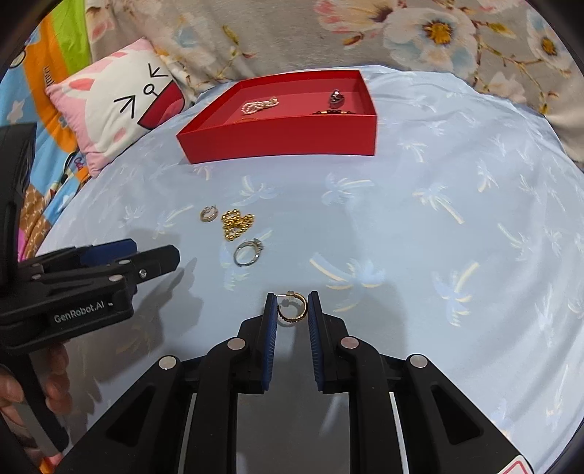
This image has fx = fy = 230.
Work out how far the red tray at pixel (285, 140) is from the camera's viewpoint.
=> Roughly 9.0 inches.
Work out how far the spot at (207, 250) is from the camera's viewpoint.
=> Roughly 7.0 inches.
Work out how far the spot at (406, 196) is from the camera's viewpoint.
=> Roughly 7.1 inches.
